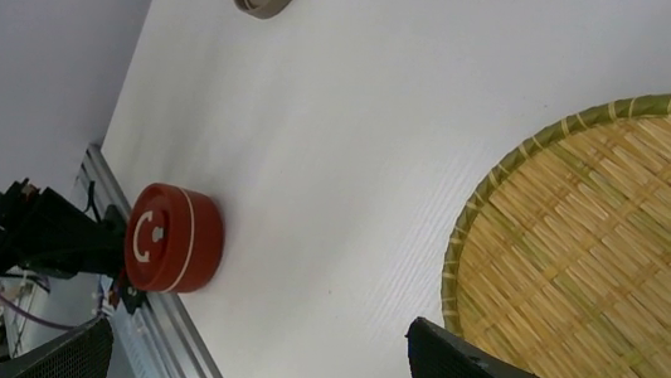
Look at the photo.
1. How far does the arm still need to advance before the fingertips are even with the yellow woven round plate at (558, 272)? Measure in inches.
About 3.1 in.
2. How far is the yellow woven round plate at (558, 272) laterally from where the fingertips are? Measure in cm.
15.5 cm to the right.
